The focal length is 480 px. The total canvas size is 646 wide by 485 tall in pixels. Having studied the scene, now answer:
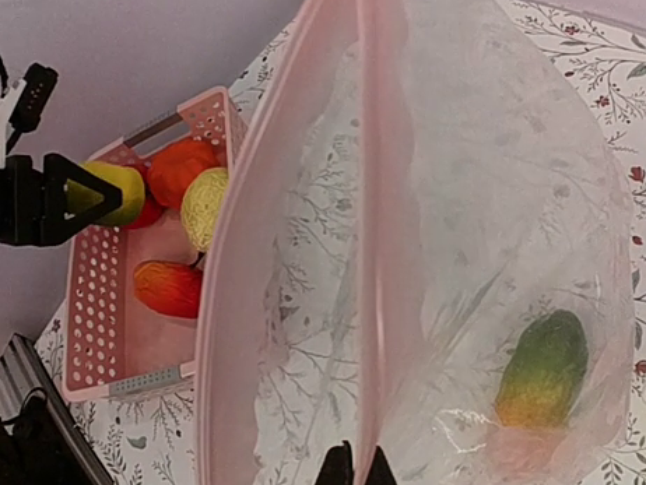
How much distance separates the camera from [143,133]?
1.657 ft

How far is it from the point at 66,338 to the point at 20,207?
169mm

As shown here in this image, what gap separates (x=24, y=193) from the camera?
292mm

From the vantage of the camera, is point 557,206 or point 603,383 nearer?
point 603,383

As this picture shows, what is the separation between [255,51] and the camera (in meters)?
0.684

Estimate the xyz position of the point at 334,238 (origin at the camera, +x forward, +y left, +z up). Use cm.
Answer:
(44.3, -1.1, 0.4)

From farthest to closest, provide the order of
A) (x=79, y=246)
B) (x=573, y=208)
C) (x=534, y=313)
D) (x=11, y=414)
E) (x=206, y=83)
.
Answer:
(x=206, y=83)
(x=11, y=414)
(x=79, y=246)
(x=573, y=208)
(x=534, y=313)

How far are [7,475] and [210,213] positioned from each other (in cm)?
33.0

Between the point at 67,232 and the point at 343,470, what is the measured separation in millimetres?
312

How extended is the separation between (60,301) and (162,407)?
29.9cm

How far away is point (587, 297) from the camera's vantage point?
32.5 centimetres

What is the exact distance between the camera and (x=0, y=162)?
0.985ft

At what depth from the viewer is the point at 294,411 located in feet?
1.263

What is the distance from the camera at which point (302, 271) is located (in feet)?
1.440

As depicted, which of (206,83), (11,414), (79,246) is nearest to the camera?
(79,246)

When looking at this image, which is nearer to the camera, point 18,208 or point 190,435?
point 18,208

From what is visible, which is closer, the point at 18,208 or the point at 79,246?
the point at 18,208

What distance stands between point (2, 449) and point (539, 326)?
48.7cm

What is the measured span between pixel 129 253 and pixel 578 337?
1.567ft

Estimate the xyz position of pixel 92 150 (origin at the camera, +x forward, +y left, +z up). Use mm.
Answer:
(563, 300, 116)

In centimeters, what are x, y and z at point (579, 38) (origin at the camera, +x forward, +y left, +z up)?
(43.2, -27.8, 22.1)

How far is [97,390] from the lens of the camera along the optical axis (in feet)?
1.204

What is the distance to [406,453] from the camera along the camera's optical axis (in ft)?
1.078
